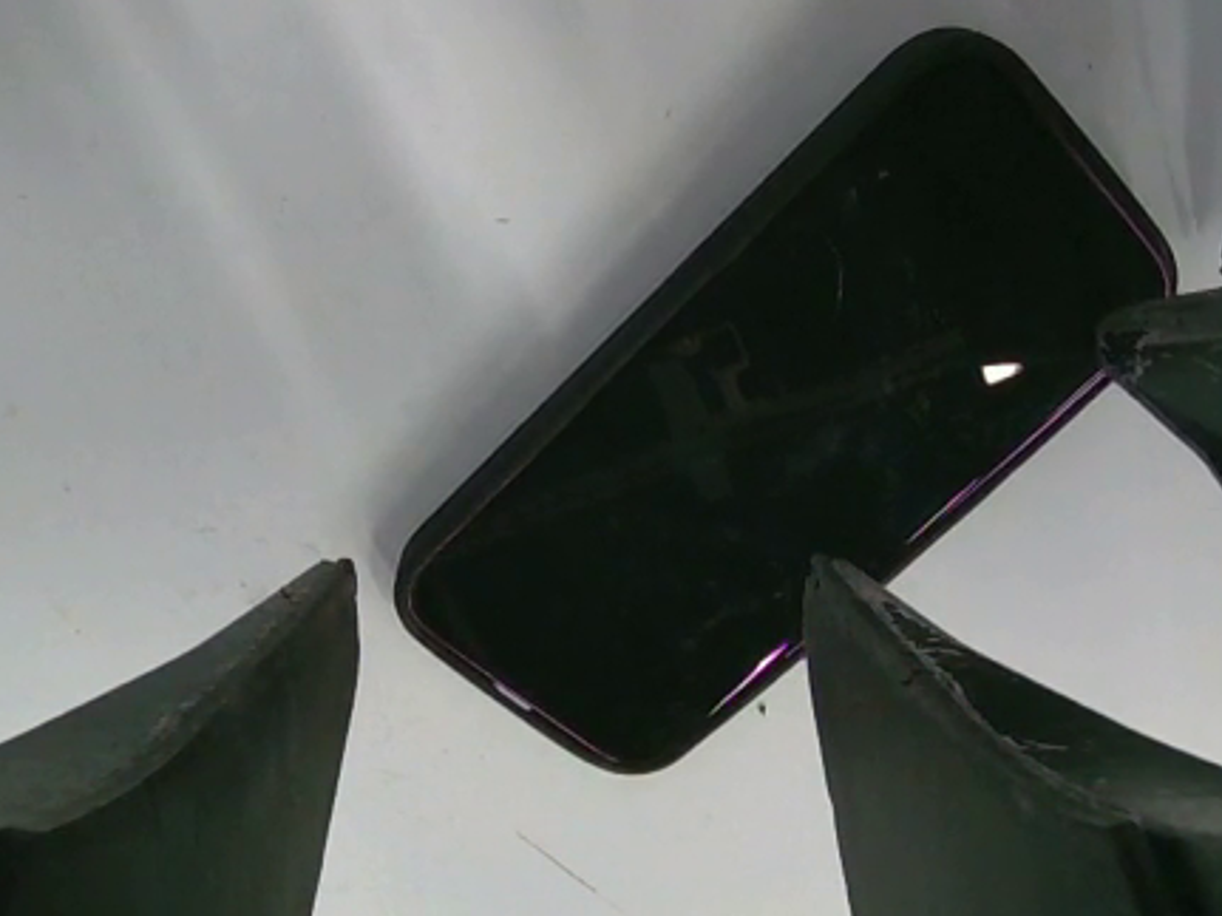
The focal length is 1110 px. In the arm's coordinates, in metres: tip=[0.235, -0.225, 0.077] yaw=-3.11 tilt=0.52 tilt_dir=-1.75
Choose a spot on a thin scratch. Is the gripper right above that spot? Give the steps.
Thin scratch: pixel (599, 897)
Where the gripper would land: (541, 425)
Error right in the picture: about 0.011 m
Error up in the picture: about -0.123 m
Picture right, in the arm's axes = (cos(yaw), sin(yaw)) = (cos(-3.11), sin(-3.11)) = (-1.000, -0.032)
Picture up, in the arm's axes = (-sin(yaw), cos(yaw)) = (0.032, -1.000)
Move = error right * picture right + error up * picture up = 0.011 * (-1.000, -0.032) + (-0.123) * (0.032, -1.000) = (-0.015, 0.123) m
New position = tip + move = (0.235, -0.225) + (-0.015, 0.123) = (0.220, -0.102) m
Distance to move = sqrt((-0.015)^2 + 0.123^2) = 0.124 m
Lined up (within 0.02 m)? 0.124 >= 0.02, so no
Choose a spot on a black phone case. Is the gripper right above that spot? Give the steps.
Black phone case: pixel (934, 49)
Where the gripper would land: (541, 425)
Error right in the picture: about 0.066 m
Error up in the picture: about 0.064 m
Picture right, in the arm's axes = (cos(yaw), sin(yaw)) = (cos(-3.11), sin(-3.11)) = (-1.000, -0.032)
Picture up, in the arm's axes = (-sin(yaw), cos(yaw)) = (0.032, -1.000)
Move = error right * picture right + error up * picture up = 0.066 * (-1.000, -0.032) + 0.064 * (0.032, -1.000) = (-0.064, -0.066) m
New position = tip + move = (0.235, -0.225) + (-0.064, -0.066) = (0.171, -0.291) m
Distance to move = sqrt((-0.064)^2 + (-0.066)^2) = 0.092 m
Lined up (within 0.02 m)? 0.092 >= 0.02, so no
